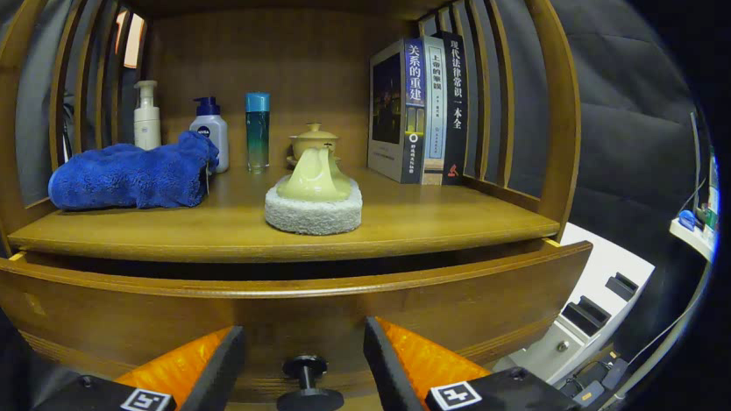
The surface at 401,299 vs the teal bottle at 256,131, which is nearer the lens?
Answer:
The surface at 401,299
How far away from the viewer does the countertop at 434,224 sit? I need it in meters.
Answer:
0.241 meters
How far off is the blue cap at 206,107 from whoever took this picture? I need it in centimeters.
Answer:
37.6 centimeters
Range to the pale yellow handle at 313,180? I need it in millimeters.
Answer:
202 millimeters
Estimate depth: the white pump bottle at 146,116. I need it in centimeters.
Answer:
33.5 centimeters
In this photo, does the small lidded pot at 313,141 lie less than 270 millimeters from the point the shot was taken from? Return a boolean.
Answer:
False
